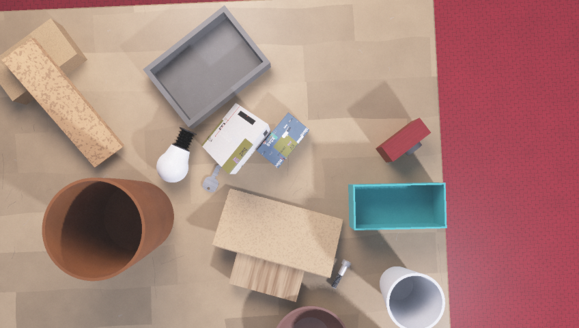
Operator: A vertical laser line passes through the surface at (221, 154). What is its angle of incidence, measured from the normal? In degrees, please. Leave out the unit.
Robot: 59
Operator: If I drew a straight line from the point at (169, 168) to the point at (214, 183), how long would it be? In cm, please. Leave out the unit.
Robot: 6.8
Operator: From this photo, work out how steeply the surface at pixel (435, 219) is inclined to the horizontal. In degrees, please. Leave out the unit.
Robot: 88
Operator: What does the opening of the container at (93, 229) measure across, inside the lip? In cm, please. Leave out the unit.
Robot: 10.3
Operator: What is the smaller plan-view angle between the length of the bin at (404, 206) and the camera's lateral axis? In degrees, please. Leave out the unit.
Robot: 1
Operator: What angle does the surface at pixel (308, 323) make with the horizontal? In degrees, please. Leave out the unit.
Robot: 1
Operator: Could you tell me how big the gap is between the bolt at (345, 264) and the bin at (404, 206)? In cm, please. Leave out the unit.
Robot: 4.5
